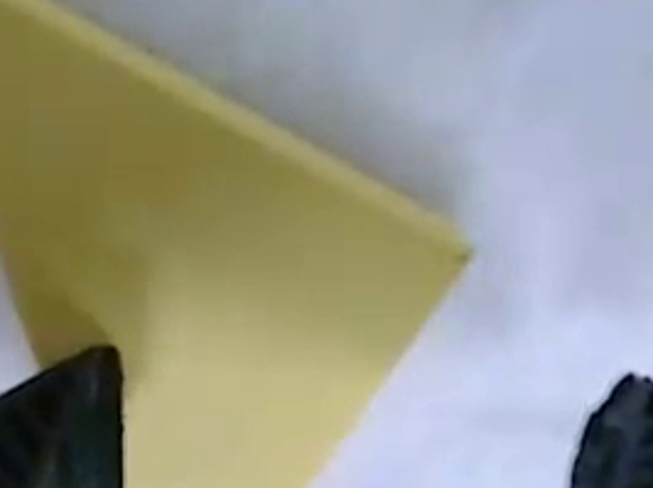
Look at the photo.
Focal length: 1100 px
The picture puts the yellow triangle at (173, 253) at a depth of 0.12 m.
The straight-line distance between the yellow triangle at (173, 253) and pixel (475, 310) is 0.04 m.
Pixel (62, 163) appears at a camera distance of 0.11 m.
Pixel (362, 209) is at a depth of 0.12 m.
